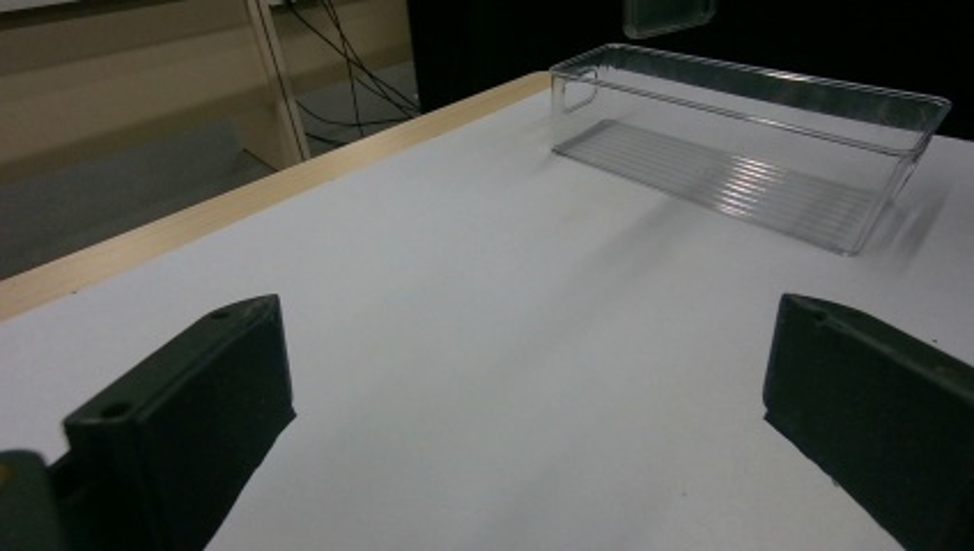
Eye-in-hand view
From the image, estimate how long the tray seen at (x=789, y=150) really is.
close to 25.2 cm
